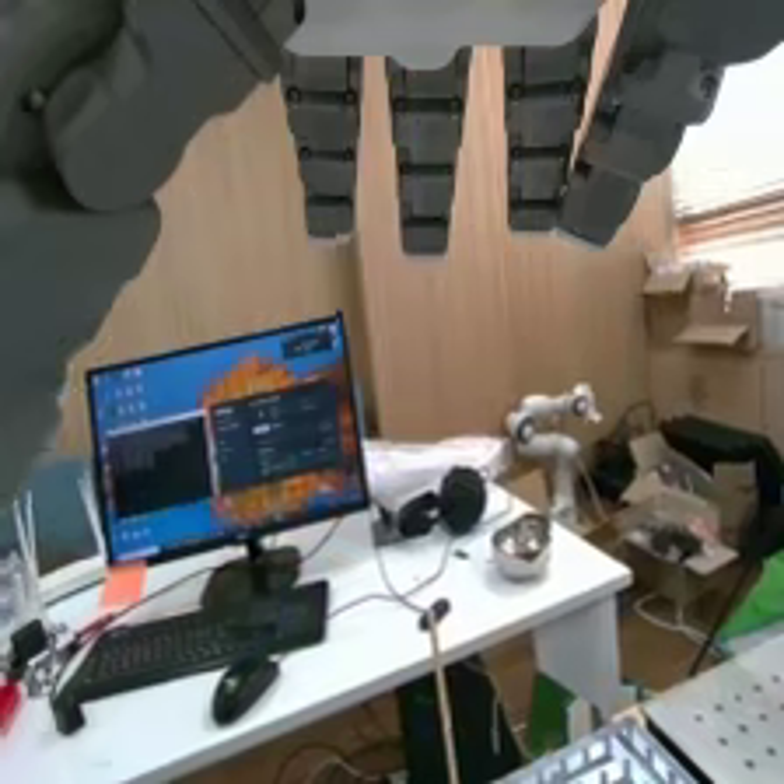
the monitor near (239, 439) actual length - 547 mm
distance from camera to the monitor near (239, 439) - 1021 mm
depth reading for the keyboard near (120, 659) - 839 mm
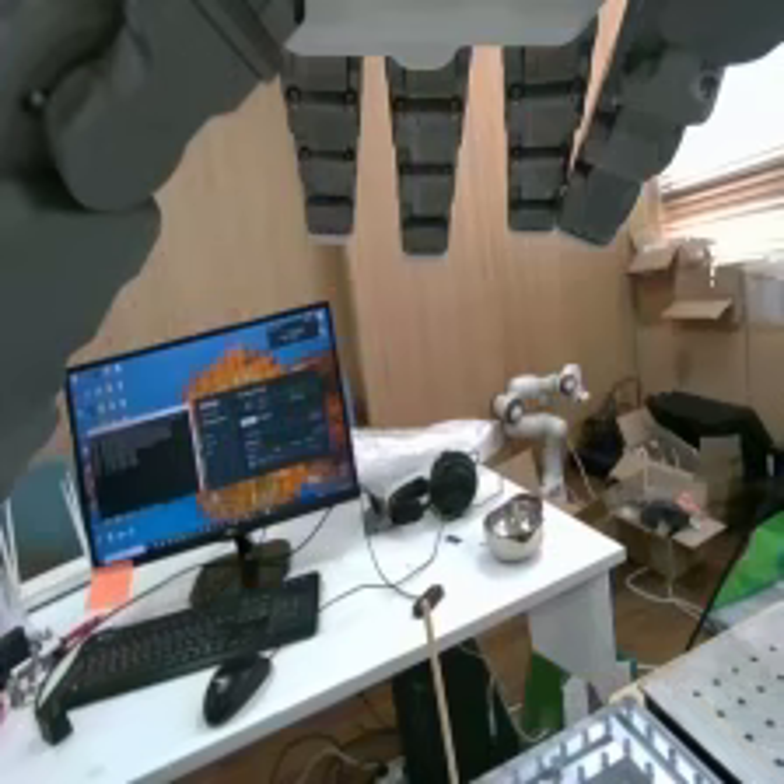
distance from camera to the keyboard near (120, 659) - 820 mm
depth reading for the monitor near (243, 428) - 1002 mm
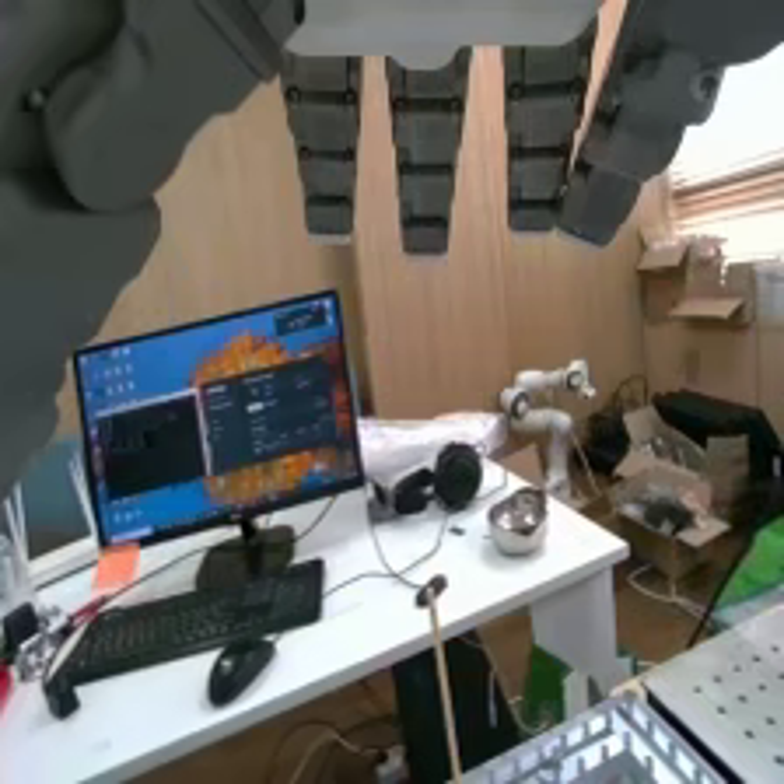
distance from camera to the keyboard near (117, 642) - 831 mm
depth reading for the monitor near (236, 418) - 1005 mm
